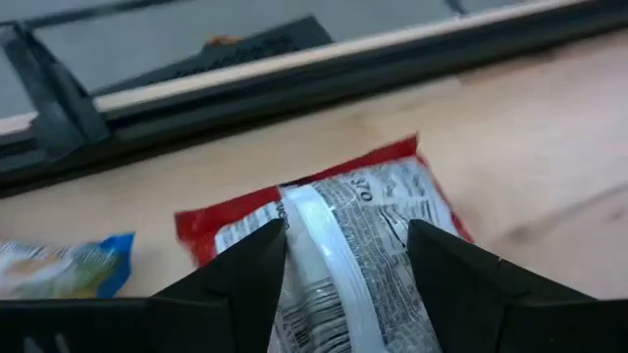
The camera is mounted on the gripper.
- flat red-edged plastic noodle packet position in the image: (339, 240)
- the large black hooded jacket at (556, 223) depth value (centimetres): no large black hooded jacket visible
